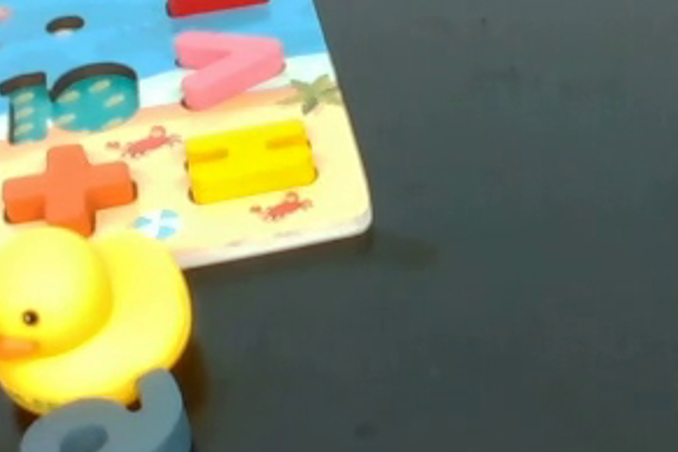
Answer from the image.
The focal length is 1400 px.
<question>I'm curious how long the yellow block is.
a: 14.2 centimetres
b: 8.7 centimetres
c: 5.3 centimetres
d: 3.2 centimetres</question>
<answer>d</answer>
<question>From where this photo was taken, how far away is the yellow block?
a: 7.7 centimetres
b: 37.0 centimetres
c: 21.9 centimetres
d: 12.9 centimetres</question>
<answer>b</answer>
